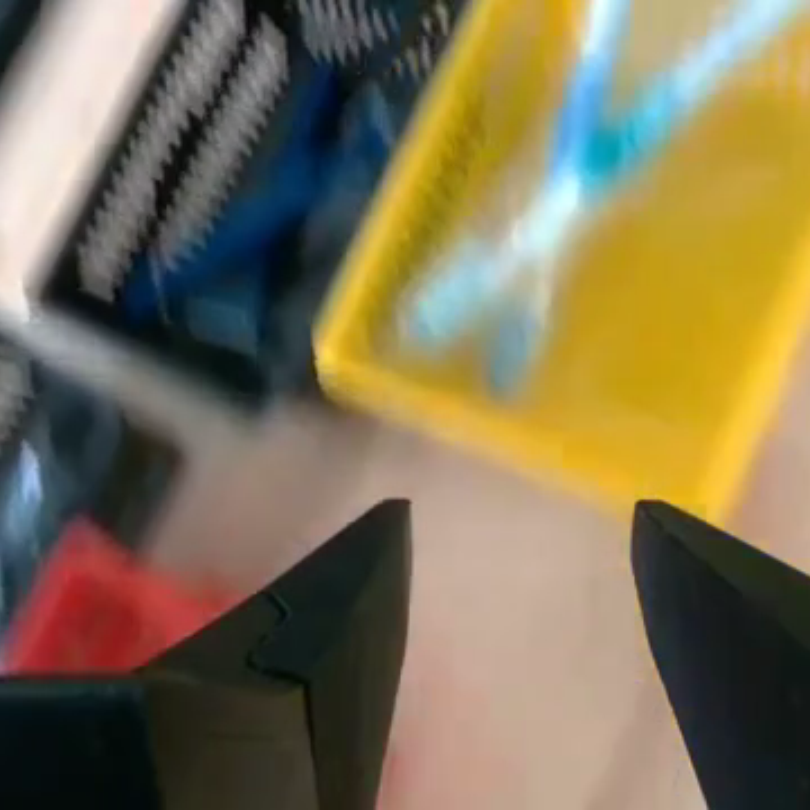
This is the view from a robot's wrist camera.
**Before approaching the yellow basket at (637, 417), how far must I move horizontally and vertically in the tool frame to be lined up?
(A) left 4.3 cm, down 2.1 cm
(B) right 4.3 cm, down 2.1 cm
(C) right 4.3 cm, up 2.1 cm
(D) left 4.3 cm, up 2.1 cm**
(B) right 4.3 cm, down 2.1 cm

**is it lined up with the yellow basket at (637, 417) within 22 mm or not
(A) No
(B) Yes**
(A) No

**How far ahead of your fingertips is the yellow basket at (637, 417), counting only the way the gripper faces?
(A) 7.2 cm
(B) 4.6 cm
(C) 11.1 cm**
(C) 11.1 cm

